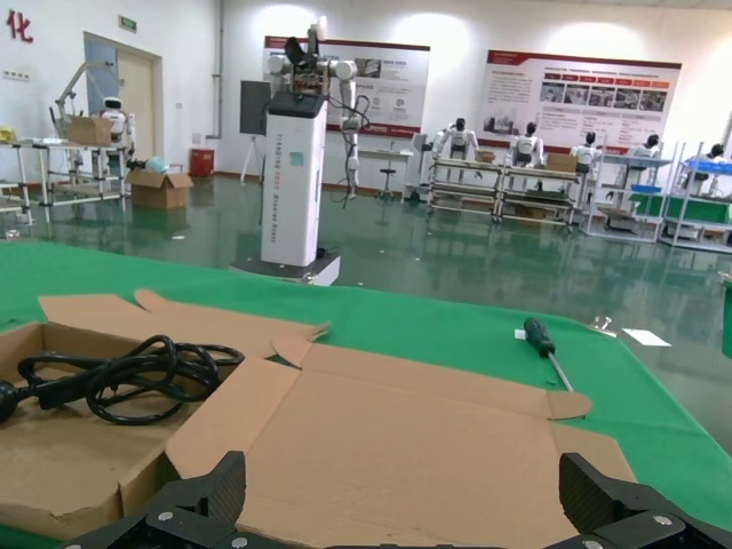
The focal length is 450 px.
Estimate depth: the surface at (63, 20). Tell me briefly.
Estimated at 5.05 meters.
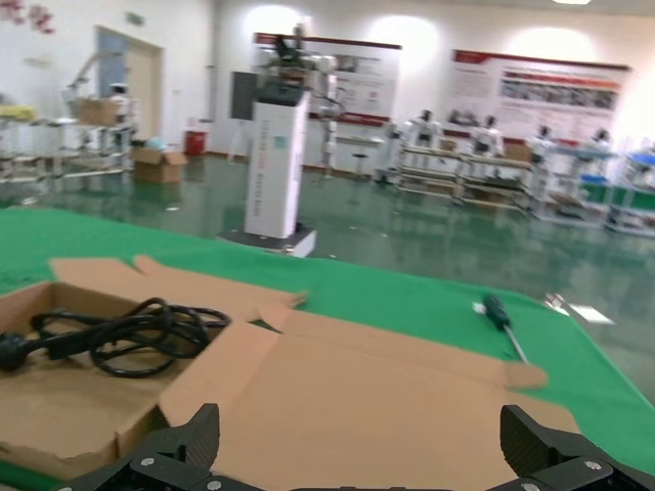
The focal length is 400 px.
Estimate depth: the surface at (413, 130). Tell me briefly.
Estimated at 6.23 meters.
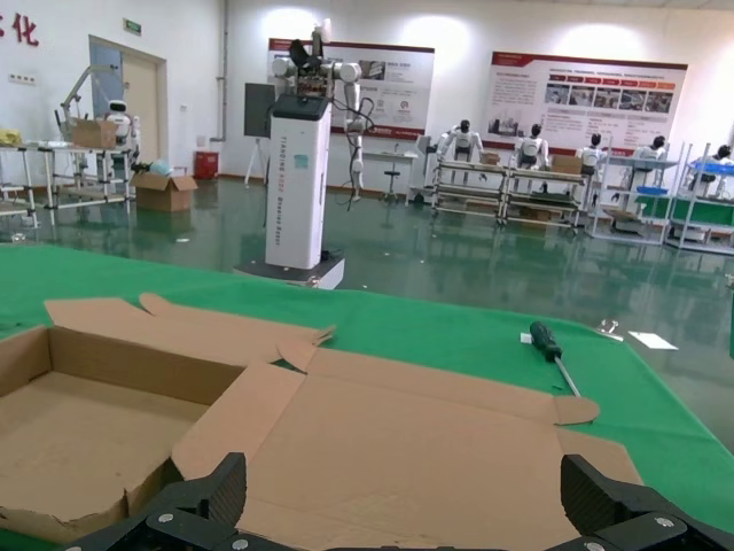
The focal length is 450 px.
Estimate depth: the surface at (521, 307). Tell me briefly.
Estimated at 3.26 meters.
